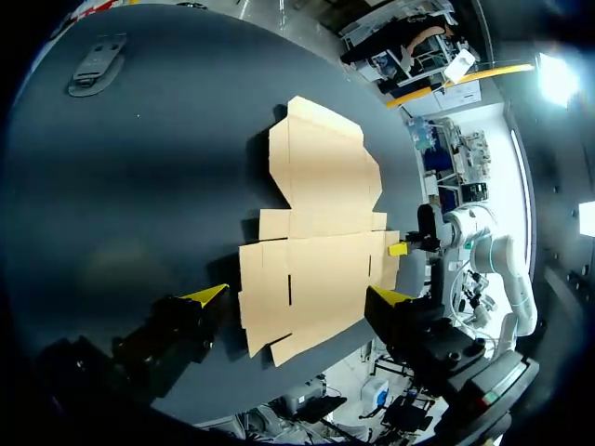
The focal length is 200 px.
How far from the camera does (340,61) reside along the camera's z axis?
1.887 meters

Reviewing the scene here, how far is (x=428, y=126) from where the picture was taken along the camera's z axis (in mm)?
2894

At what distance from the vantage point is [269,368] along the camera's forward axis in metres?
0.215

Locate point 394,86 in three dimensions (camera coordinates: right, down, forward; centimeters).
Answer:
(157.9, -217.2, 243.0)

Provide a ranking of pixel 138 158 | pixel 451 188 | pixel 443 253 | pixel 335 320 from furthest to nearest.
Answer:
pixel 451 188, pixel 443 253, pixel 335 320, pixel 138 158

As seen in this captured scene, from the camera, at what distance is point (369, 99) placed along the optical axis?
480mm

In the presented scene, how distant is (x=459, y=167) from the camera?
3.034 m

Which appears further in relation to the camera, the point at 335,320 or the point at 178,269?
the point at 335,320

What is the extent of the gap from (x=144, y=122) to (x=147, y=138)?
2.3 cm

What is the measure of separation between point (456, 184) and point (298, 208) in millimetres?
4454

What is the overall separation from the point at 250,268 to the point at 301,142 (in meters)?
0.196

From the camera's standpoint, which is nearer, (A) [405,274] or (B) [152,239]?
(B) [152,239]

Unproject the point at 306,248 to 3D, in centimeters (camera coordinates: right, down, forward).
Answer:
(1.0, 4.2, 27.0)

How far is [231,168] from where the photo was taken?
0.706 feet

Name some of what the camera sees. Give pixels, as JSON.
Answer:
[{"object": "phone stand", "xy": [98, 60]}]

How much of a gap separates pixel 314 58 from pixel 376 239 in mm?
437

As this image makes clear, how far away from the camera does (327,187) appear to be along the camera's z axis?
310 mm

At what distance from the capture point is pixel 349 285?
0.323 metres
